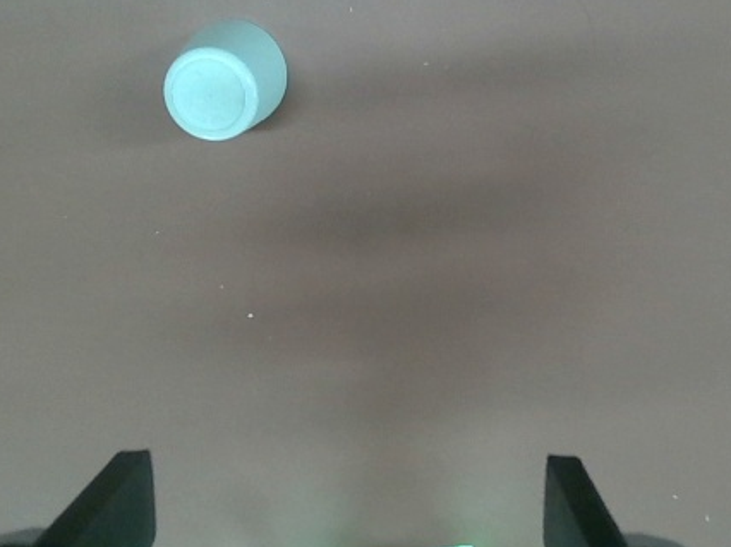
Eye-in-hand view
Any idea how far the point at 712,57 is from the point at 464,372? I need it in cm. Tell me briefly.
~31.8 cm

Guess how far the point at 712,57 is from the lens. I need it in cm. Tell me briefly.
Estimated at 45.9 cm.

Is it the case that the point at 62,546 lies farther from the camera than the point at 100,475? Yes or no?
no

